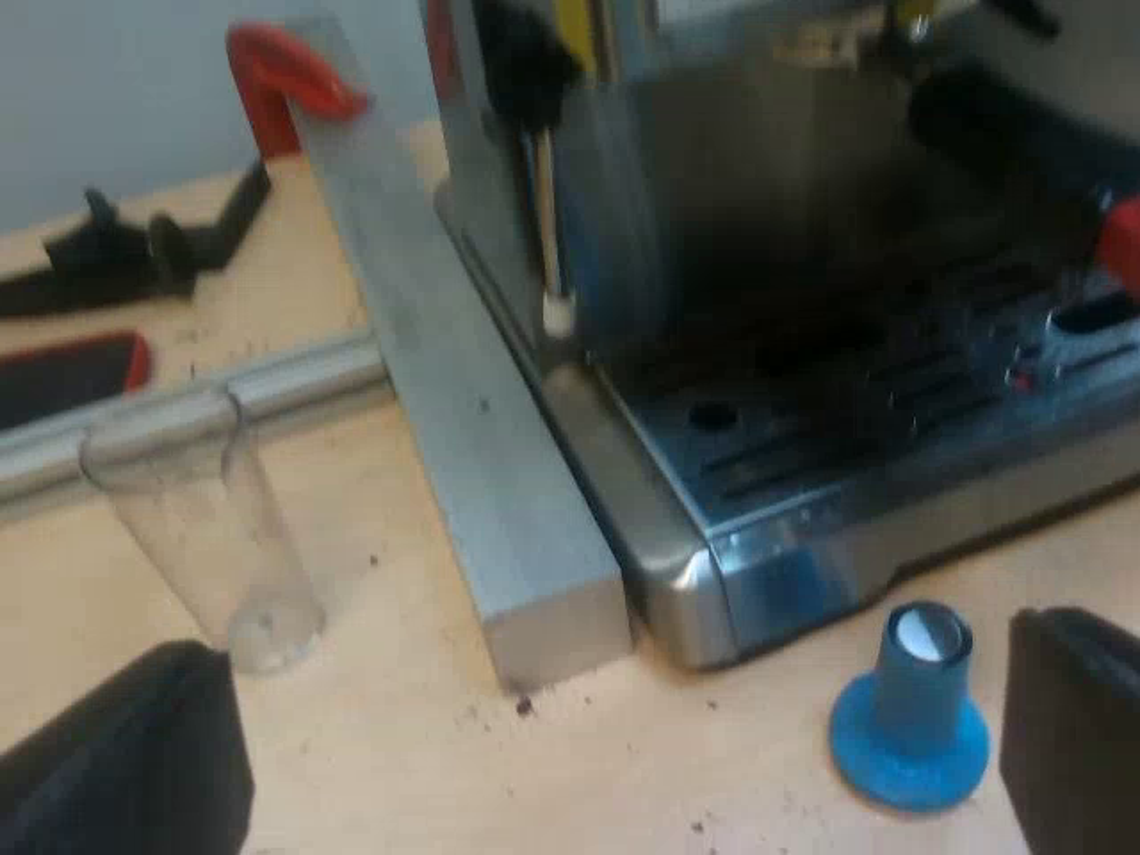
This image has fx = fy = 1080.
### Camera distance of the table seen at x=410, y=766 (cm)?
38.2cm.

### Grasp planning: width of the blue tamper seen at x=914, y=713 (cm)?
4.8cm.

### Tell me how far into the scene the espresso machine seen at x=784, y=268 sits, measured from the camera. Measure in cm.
46.5cm.

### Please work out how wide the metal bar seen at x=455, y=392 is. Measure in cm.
5.1cm.

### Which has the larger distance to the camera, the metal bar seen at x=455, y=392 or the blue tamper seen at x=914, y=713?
The metal bar.

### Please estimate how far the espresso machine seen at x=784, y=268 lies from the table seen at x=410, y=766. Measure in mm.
254mm.

